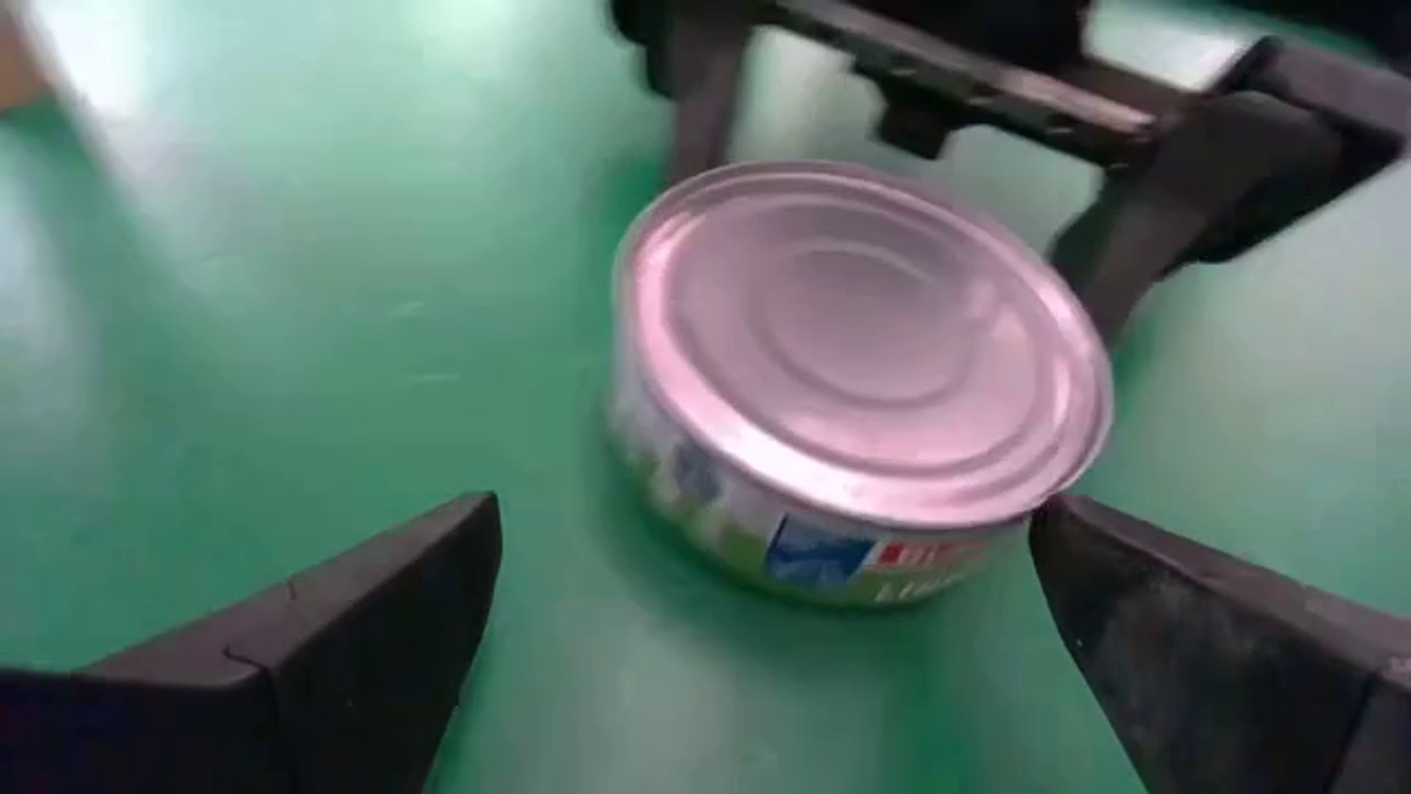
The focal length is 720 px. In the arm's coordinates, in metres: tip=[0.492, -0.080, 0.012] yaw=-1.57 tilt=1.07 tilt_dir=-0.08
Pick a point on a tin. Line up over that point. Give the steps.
Tin: at (860, 376)
Where the gripper would land: (776, 528)
Gap right in the picture ≈ 0.010 m
Gap up in the picture ≈ 0.018 m
Picture right, in the arm's axes = (cos(yaw), sin(yaw)) = (cos(-1.57), sin(-1.57)) = (0.001, -1.000)
Picture up, in the arm's axes = (-sin(yaw), cos(yaw)) = (1.000, 0.001)
Move = gap right × picture right + gap up × picture up = 0.010 × (0.001, -1.000) + 0.018 × (1.000, 0.001) = (0.018, -0.010) m
Goal = tip + move = (0.492, -0.080) + (0.018, -0.010) = (0.510, -0.090) m
Distance to move = √(0.018² + (-0.010)²) = 0.021 m
Already lined up (within 0.02 m)? 0.021 ≥ 0.02, so no
